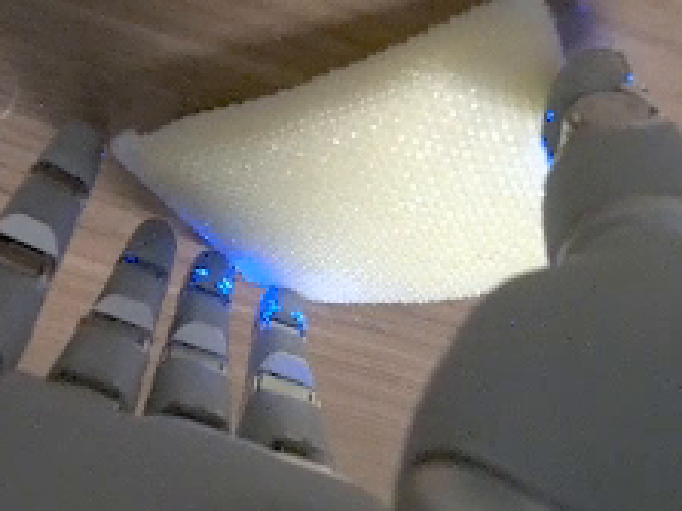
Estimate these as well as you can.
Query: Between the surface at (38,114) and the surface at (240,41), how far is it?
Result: Around 67 millimeters, point to point.
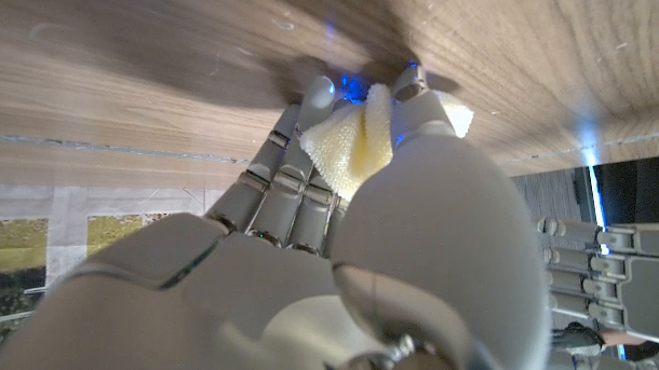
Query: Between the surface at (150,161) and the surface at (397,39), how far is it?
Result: Around 264 millimeters, point to point.
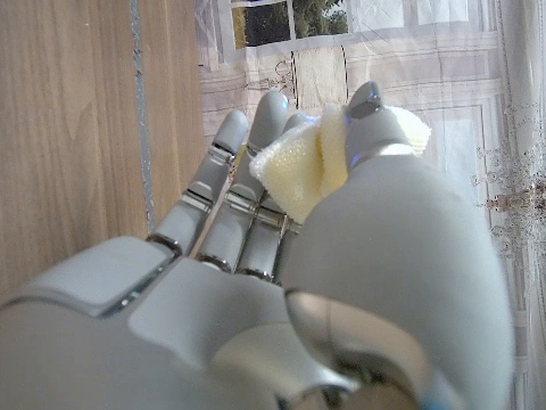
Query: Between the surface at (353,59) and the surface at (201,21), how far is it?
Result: Around 315 millimeters, point to point.
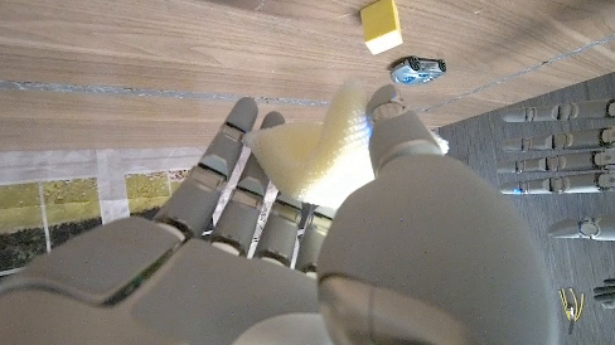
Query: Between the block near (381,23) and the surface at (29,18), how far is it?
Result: Around 239 millimeters, point to point.
